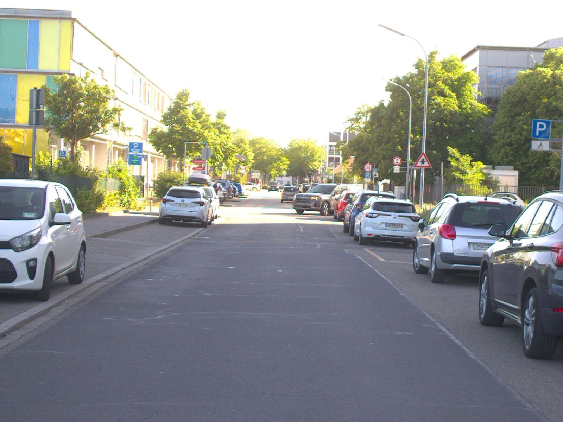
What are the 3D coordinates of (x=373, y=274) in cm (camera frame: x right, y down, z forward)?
(171, 116, 2228)

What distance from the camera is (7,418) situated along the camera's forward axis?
8.23 m

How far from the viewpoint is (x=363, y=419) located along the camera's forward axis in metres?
8.27

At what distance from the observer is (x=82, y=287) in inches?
676

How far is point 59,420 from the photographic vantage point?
8.07m

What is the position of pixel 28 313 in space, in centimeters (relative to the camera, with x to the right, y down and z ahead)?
(-289, 117, 1383)

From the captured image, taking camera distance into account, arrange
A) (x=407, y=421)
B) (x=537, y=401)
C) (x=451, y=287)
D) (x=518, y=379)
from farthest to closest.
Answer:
1. (x=451, y=287)
2. (x=518, y=379)
3. (x=537, y=401)
4. (x=407, y=421)

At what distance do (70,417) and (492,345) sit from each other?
221 inches

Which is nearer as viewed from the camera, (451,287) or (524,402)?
(524,402)

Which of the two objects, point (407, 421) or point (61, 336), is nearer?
point (407, 421)

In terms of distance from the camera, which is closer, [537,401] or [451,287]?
[537,401]

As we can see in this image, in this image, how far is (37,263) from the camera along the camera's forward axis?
14634mm

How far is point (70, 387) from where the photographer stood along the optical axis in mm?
9325

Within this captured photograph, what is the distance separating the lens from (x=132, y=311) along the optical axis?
47.9ft

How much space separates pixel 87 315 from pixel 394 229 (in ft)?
69.2

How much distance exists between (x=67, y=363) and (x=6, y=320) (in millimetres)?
2883

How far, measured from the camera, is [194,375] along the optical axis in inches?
391

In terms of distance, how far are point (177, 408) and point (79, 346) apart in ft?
10.7

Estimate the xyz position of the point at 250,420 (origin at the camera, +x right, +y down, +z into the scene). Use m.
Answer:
(-0.21, 1.39, 8.07)

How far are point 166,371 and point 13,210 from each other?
24.2 feet

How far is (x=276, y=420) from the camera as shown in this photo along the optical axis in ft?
26.8

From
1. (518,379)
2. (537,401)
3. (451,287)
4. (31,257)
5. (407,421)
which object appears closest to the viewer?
(407,421)

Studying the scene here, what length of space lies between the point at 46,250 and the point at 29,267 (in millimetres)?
312
